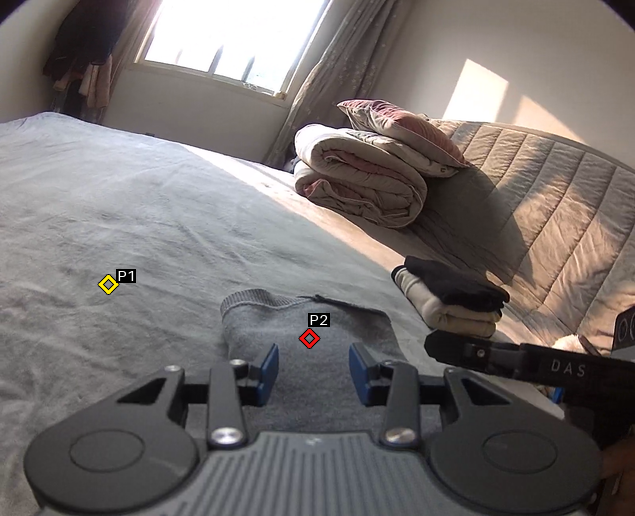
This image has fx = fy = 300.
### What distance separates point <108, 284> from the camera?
0.25 m

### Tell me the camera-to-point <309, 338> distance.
0.22 m

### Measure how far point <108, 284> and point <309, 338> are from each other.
0.21 m

